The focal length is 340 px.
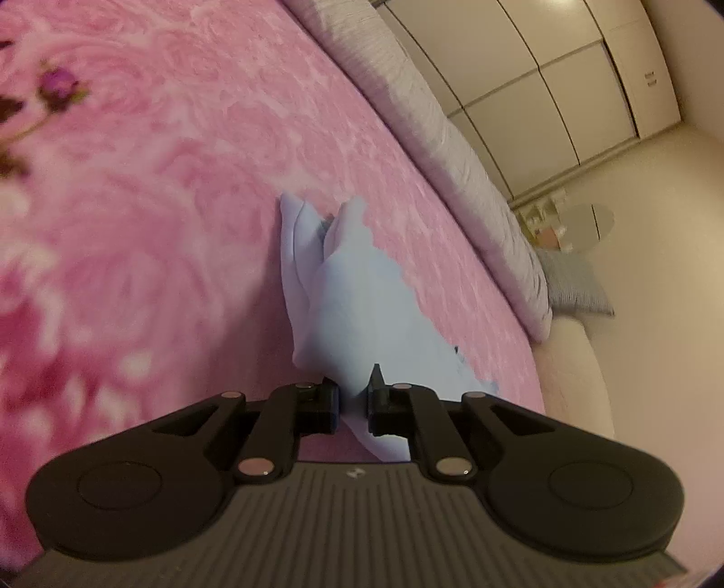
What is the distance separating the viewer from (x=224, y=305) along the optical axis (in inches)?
6.97

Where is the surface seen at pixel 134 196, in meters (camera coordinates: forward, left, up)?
(0.149, 0.119, 0.048)

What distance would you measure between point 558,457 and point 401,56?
1046 millimetres

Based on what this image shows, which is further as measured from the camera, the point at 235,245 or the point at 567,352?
the point at 567,352

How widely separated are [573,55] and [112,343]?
2580 millimetres

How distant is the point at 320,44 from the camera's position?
661mm

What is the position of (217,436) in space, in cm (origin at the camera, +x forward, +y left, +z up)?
(6.8, 3.2, -3.5)

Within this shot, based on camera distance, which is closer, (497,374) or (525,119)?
(497,374)

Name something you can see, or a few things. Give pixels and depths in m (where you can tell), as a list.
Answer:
- grey cushion [575, 290]: 1.260 m
- pink floral blanket [159, 181]: 0.169 m
- pale blue folded garment [353, 299]
- small round table [588, 222]: 1.753 m

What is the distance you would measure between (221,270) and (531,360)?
4.263ft

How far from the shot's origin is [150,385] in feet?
0.396

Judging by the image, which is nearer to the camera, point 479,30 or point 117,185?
point 117,185

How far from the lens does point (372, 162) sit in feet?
1.825

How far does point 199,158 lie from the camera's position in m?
0.207

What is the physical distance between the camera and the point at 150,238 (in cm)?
15.1

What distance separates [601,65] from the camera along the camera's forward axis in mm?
1464

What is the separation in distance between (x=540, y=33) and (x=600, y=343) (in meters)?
1.881

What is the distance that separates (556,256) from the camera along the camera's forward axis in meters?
1.428
